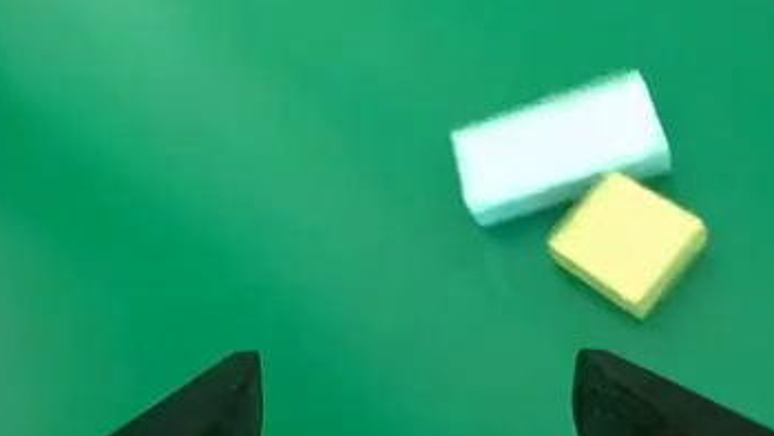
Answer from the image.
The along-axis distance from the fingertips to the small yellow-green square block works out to 0.094 m.
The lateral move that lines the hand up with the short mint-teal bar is 0.053 m to the right.
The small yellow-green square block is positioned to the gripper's right.
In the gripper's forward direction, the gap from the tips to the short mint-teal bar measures 0.119 m.
